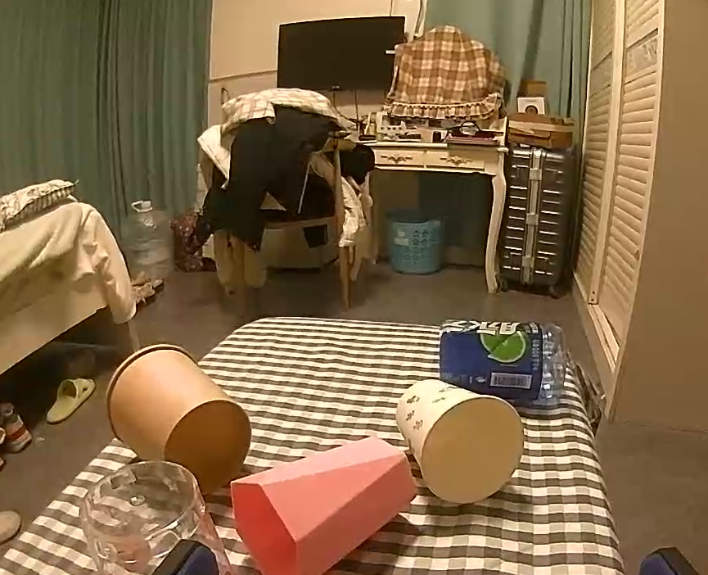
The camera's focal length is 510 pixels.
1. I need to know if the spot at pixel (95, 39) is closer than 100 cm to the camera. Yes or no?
no
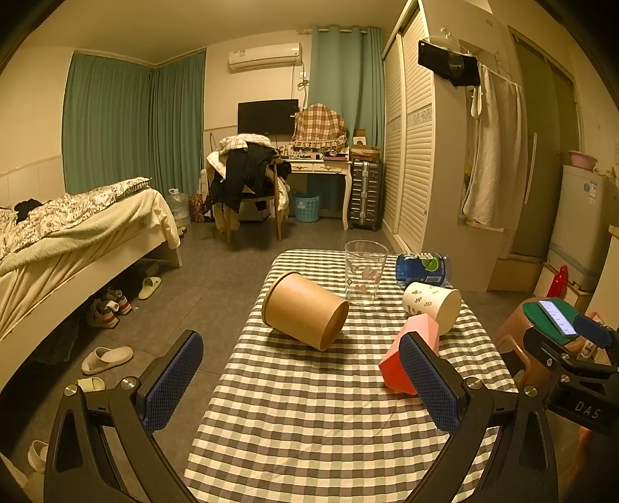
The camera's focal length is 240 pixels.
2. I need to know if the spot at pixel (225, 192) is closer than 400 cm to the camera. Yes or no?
yes
